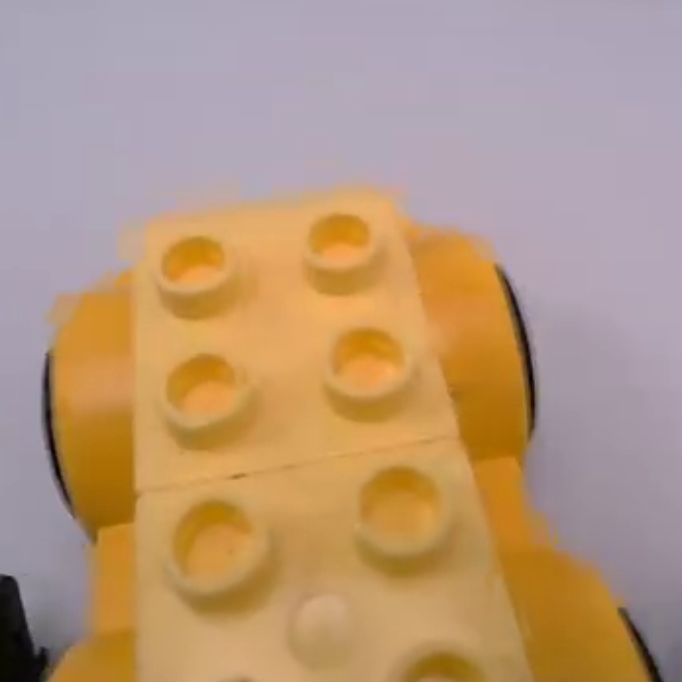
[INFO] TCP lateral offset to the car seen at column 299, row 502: 7 mm to the left.
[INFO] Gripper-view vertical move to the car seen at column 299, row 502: Up.
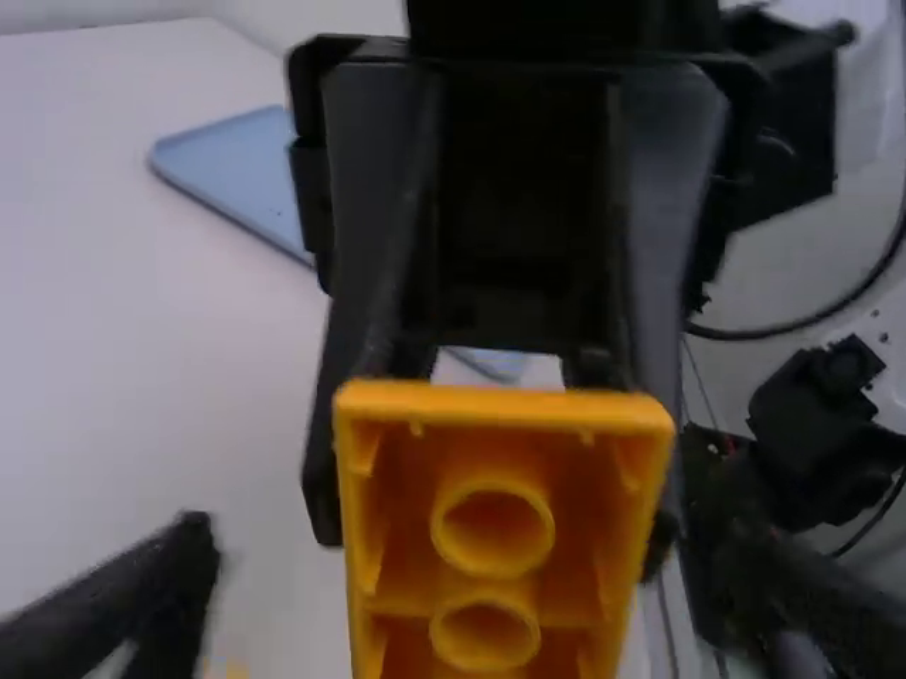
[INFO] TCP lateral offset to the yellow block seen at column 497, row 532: 3 mm to the right.
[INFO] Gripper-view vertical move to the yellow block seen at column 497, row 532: Up.
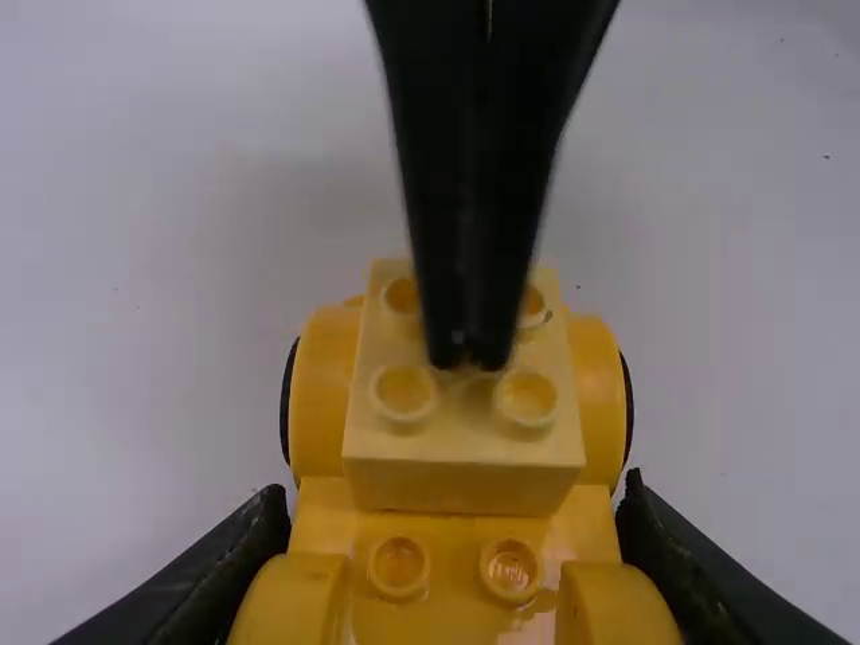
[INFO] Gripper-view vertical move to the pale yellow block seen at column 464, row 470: Up.
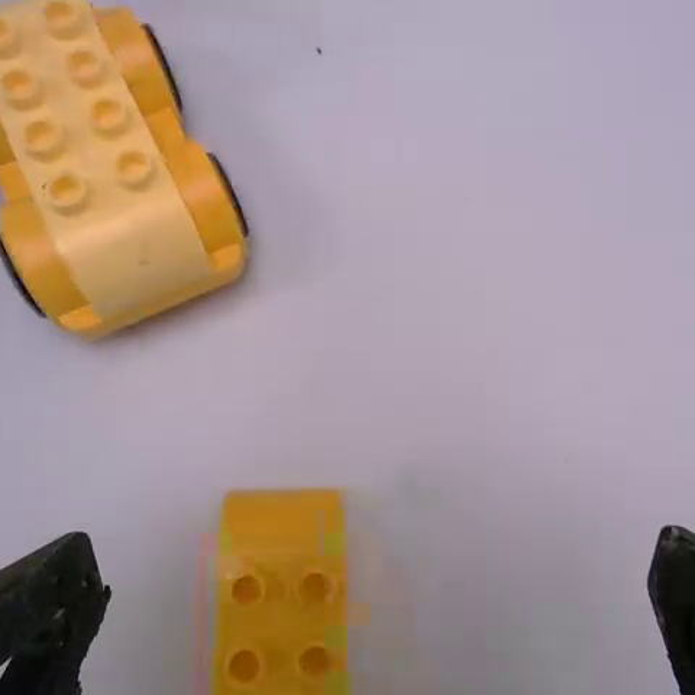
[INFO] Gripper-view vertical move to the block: Down.
